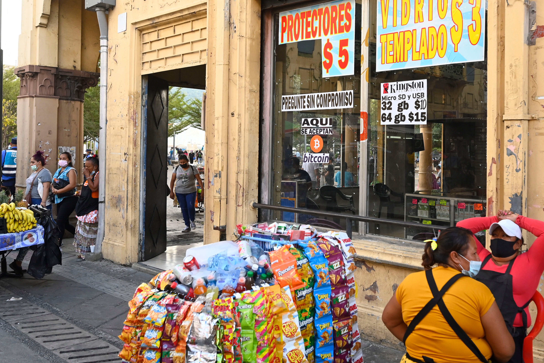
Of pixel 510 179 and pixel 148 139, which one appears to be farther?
pixel 148 139

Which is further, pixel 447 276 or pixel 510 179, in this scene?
pixel 510 179

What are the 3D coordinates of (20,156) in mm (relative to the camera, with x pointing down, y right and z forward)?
(-534, -5424, 10632)

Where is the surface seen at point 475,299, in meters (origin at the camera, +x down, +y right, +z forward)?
(0.59, 1.02, 2.47)

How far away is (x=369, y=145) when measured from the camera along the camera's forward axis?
557 cm

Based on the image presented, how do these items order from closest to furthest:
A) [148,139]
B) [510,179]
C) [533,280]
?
[533,280], [510,179], [148,139]

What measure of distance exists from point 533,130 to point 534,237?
0.87 metres

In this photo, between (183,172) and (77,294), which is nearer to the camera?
(77,294)

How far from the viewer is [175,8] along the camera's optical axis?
7411 millimetres

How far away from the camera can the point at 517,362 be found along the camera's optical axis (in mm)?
2959

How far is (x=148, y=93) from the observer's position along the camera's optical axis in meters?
8.33

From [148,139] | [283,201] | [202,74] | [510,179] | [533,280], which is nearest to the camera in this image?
[533,280]

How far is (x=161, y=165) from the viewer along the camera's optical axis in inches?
346

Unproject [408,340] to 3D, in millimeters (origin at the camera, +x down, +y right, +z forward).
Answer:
(866, 747, 2691)

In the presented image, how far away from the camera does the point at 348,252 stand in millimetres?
3906

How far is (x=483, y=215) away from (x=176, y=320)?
3100 mm

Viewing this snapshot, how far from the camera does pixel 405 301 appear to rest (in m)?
2.68

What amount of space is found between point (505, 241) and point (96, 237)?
730cm

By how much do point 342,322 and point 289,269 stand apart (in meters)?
0.68

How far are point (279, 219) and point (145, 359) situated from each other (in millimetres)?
3591

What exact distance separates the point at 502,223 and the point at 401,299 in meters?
1.01

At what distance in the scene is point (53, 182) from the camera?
910 centimetres

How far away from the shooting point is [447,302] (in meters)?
2.50
